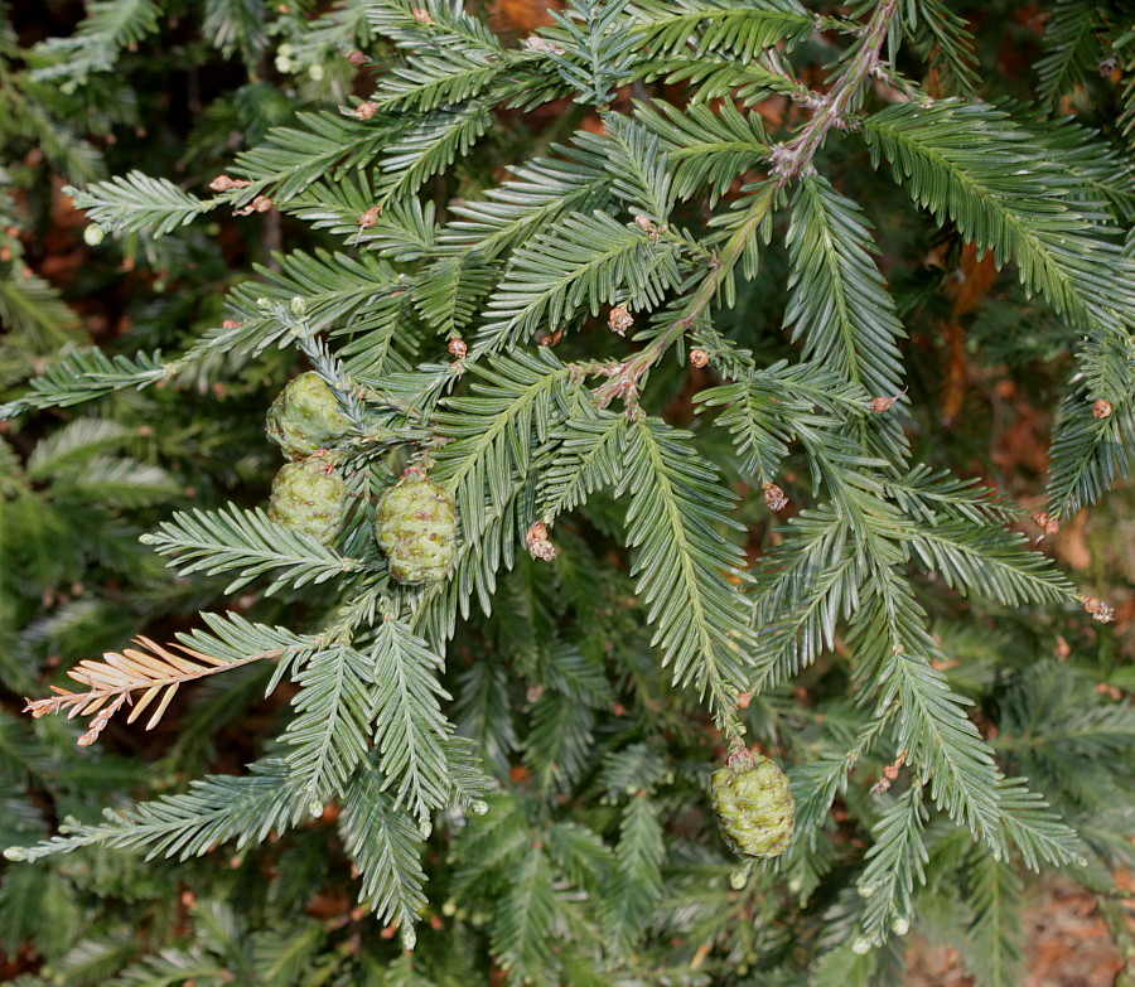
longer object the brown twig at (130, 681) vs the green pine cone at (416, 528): The brown twig
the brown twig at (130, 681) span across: 2 cm
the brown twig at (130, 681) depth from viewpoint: 26 cm
